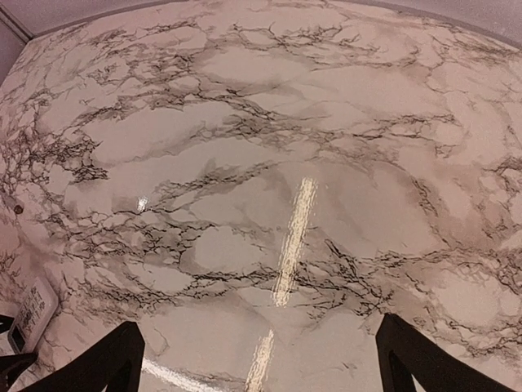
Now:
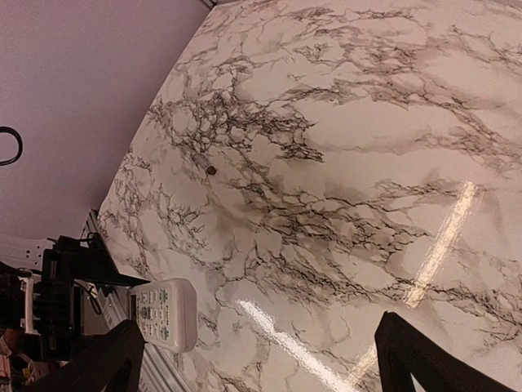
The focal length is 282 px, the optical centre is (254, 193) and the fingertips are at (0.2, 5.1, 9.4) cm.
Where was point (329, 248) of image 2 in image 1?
[124, 262]
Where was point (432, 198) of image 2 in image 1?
[212, 189]
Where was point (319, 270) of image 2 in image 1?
[121, 286]
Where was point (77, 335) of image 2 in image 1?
out of view
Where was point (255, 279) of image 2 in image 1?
[71, 310]
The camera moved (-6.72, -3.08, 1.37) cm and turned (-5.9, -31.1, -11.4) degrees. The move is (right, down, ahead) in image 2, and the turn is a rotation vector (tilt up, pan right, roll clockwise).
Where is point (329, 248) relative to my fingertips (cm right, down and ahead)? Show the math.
Same point in image 1: (124, 262)
Lens distortion: too large to triangulate
Depth by eye ≈ 29.7 cm
Right of the camera ≈ 8.2 cm
Down from the camera ≈ 6.0 cm
From the fingertips = (right, down, depth) − fingertips = (8.2, 6.0, 29.7) − (0.2, 5.1, 9.4) = (8.0, 0.9, 20.3) cm
Would the fingertips close on that exact spot? no
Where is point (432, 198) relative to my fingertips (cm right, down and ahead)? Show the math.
Same point in image 1: (212, 189)
Lens distortion: too large to triangulate
Depth by eye ≈ 24.2 cm
Right of the camera ≈ 17.7 cm
Down from the camera ≈ 0.5 cm
From the fingertips = (right, down, depth) − fingertips = (17.7, 0.5, 24.2) − (0.2, 5.1, 9.4) = (17.5, -4.6, 14.8) cm
Would the fingertips close on that exact spot? no
